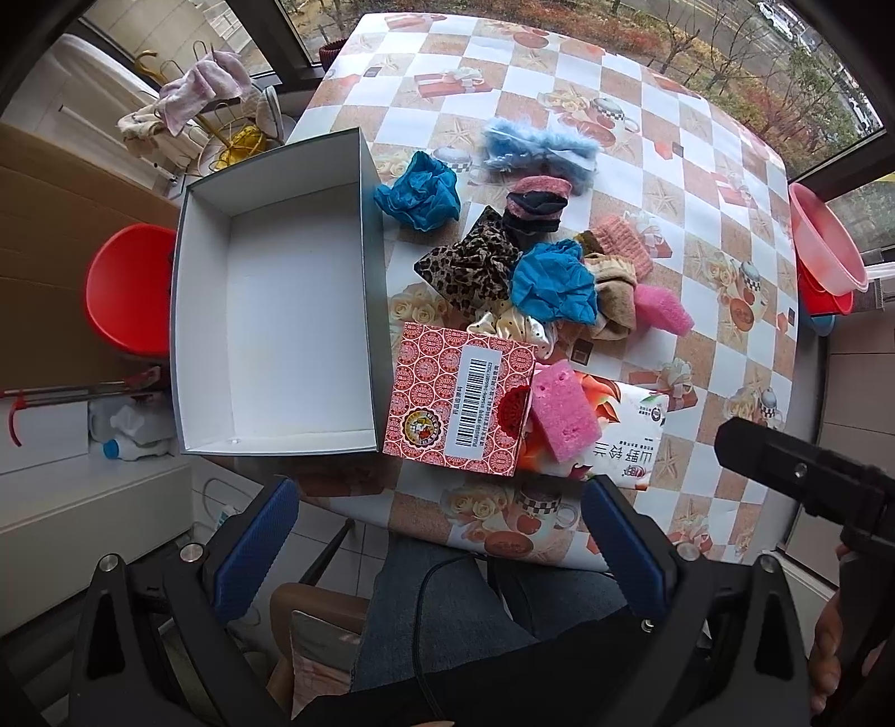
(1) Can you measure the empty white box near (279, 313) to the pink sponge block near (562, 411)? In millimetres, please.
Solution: 301 mm.
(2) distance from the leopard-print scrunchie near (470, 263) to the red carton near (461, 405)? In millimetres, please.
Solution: 140 mm.
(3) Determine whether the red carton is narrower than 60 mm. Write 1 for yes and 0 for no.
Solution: 0
